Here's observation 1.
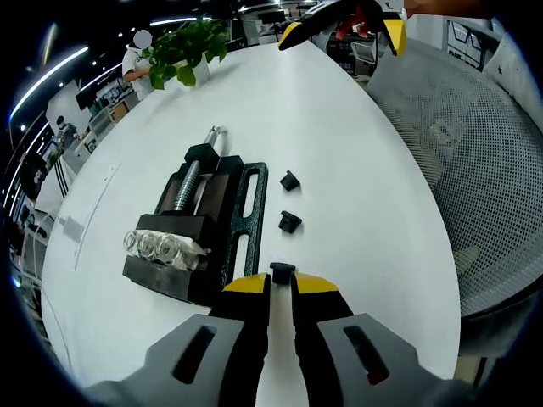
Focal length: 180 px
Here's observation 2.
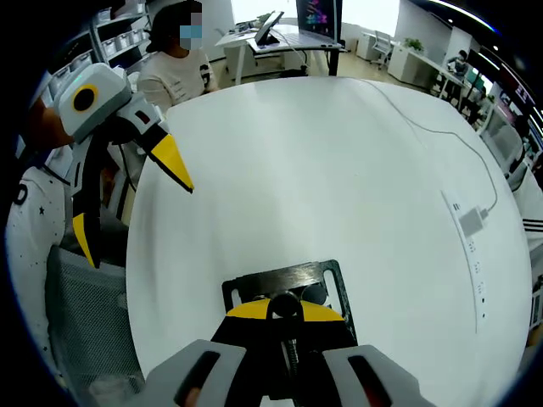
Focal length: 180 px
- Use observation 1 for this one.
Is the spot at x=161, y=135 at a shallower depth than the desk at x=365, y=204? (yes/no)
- no
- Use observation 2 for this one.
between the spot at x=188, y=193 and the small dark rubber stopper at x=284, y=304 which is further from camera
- the spot at x=188, y=193
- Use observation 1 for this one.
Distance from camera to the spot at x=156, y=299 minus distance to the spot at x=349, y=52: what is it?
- approximately -173.5 cm
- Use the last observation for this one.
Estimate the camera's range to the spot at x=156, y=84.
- approximately 42.7 cm
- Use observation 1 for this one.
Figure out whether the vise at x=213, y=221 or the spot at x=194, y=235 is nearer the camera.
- the spot at x=194, y=235
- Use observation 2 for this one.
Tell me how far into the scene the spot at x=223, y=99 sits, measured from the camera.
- approximately 37.9 cm
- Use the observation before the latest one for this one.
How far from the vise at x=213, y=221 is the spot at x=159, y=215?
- approximately 5.0 cm
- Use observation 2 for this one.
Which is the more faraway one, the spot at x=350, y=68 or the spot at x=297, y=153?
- the spot at x=350, y=68
